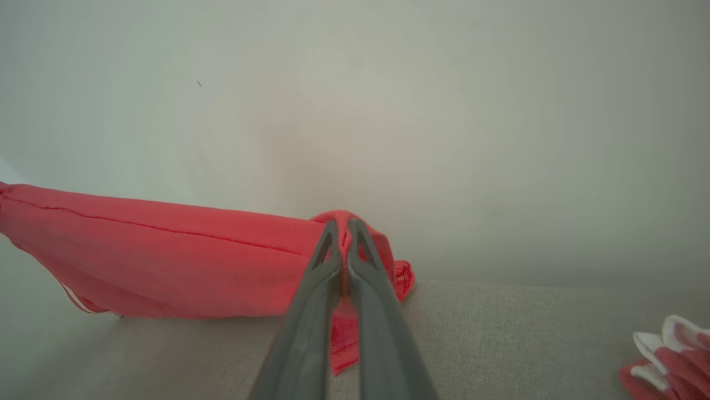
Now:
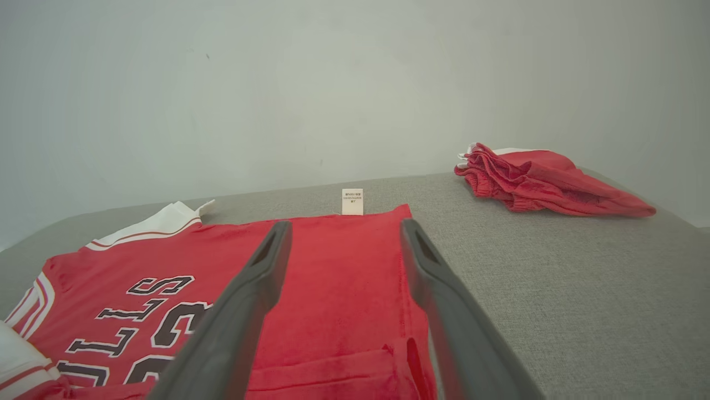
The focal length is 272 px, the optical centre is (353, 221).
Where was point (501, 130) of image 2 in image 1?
out of view
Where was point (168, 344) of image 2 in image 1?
out of view
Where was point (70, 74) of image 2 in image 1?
[110, 132]
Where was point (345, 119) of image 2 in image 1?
[419, 183]
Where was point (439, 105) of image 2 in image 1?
[605, 162]
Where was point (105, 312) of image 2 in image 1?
out of view
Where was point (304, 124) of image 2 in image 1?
[356, 188]
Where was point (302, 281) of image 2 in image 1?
out of view
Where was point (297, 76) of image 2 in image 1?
[342, 123]
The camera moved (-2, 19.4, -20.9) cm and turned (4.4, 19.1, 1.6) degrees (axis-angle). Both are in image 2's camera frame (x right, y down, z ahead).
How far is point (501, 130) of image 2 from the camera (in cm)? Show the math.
In image 1: out of view, so can't triangulate
Estimated depth: about 56.4 cm
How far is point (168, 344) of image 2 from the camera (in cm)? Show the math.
In image 1: out of view, so can't triangulate
Estimated depth: about 21.2 cm
